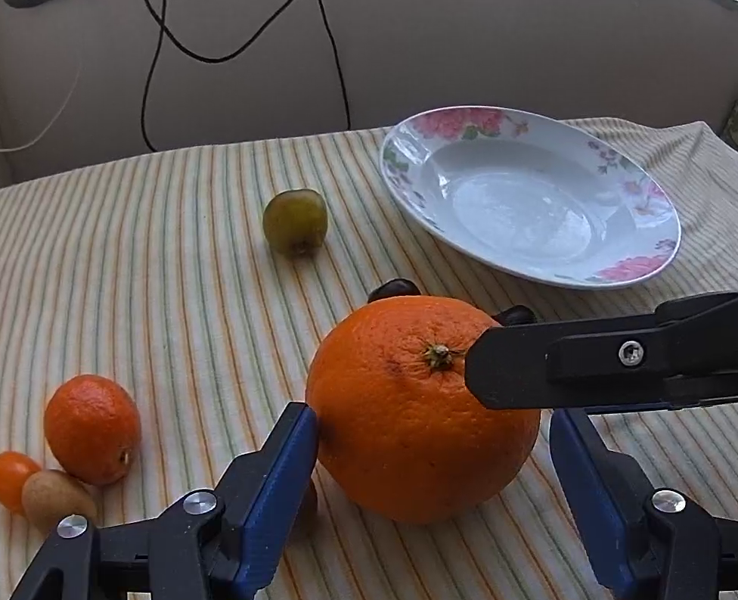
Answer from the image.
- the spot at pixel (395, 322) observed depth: 13 centimetres
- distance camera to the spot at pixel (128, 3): 35 centimetres
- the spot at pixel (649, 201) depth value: 24 centimetres
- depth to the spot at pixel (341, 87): 49 centimetres
